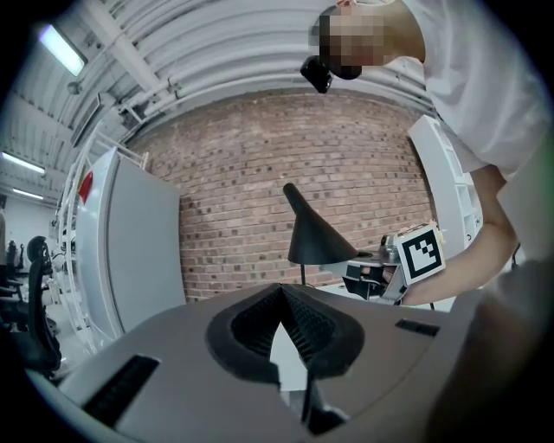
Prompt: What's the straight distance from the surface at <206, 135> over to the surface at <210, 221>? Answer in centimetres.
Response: 78.3 centimetres

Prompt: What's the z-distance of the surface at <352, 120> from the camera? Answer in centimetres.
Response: 91.8 centimetres

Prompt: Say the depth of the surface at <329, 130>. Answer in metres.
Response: 0.907 metres

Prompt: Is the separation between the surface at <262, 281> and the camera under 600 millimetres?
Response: no

